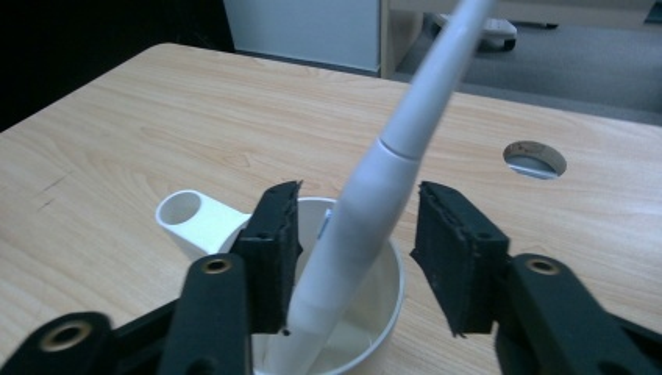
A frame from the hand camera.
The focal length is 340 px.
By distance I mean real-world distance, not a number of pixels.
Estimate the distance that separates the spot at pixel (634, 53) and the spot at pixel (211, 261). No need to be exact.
~2.00 meters
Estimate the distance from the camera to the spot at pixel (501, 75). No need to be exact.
~1.41 meters
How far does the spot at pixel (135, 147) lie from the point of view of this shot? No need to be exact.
~0.35 meters
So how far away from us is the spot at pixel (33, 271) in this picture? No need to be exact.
~0.26 meters
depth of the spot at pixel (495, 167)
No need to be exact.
~0.29 meters
